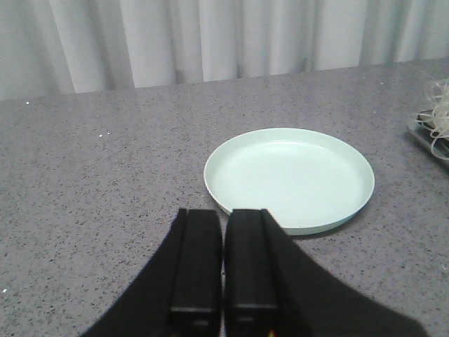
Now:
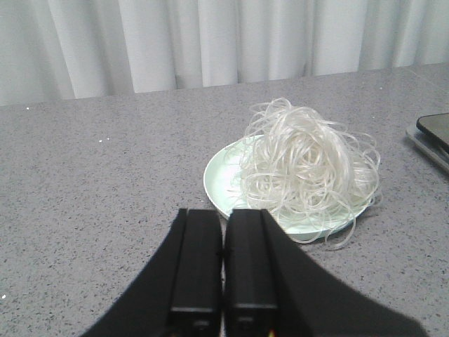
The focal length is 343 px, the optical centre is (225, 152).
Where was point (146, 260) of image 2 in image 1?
[146, 254]
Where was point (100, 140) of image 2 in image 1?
[100, 135]
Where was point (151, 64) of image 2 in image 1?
[151, 59]
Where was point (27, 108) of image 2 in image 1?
[27, 102]
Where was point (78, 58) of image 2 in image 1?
[78, 52]
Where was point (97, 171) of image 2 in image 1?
[98, 166]
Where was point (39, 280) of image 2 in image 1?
[40, 274]
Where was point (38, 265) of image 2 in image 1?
[38, 258]
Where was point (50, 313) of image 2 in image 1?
[51, 306]
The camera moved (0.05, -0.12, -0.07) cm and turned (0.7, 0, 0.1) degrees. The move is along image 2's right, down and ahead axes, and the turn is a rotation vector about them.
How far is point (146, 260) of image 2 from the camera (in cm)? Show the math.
Match in image 1: (146, 254)
Lens distortion: small
Corrected for the turn = (146, 254) rotated by (-0.7, 0, -0.1) degrees = (146, 259)
Shift in y = 259 - 260 = -1 px, too small to triangulate
Estimated depth ≈ 32.2 cm
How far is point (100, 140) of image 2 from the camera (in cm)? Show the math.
Match in image 1: (100, 135)
Lens distortion: small
Corrected for the turn = (100, 135) rotated by (-0.7, 0, -0.1) degrees = (100, 139)
Shift in y = 139 - 140 = -1 px, too small to triangulate
Estimated depth ≈ 52.6 cm
